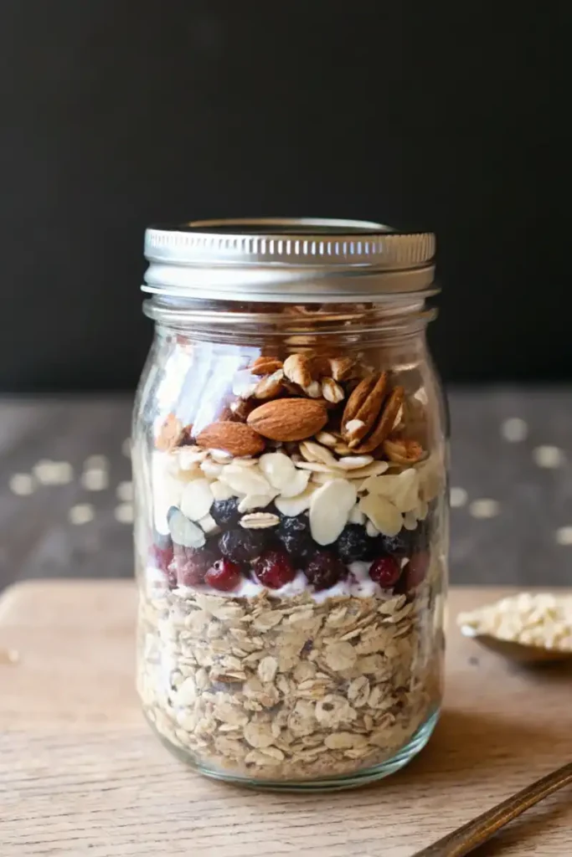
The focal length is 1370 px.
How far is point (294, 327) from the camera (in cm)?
35.6
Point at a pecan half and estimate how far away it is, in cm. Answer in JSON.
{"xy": [363, 407], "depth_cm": 34.8}
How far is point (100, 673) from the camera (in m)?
0.453
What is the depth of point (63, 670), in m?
0.453
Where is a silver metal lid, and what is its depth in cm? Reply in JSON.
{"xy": [286, 259], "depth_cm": 34.6}
